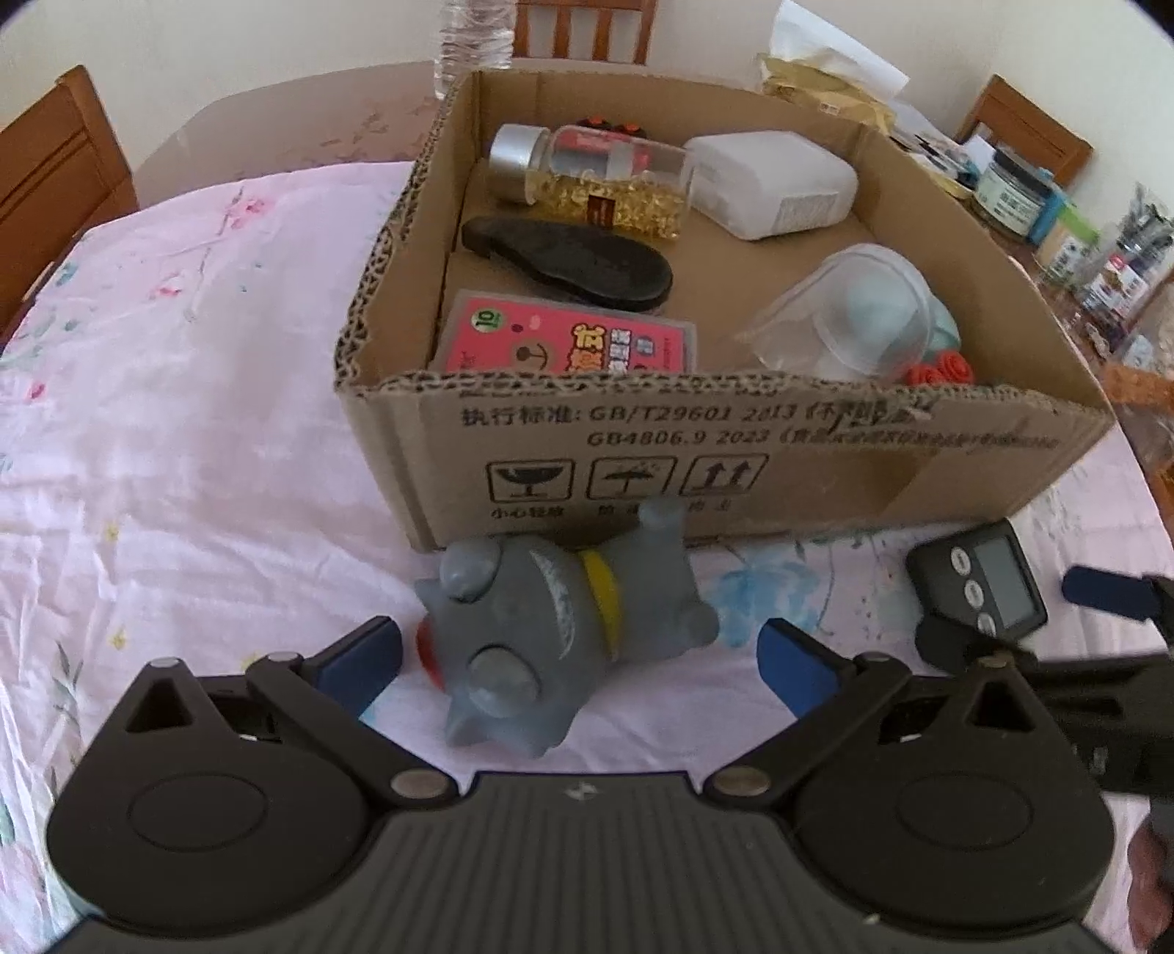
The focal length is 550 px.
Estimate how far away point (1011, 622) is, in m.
0.16
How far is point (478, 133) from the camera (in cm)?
25.0
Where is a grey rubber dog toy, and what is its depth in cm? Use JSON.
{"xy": [523, 630], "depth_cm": 11.4}
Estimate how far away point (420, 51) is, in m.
0.83
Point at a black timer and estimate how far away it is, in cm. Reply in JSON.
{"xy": [976, 588], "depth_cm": 16.3}
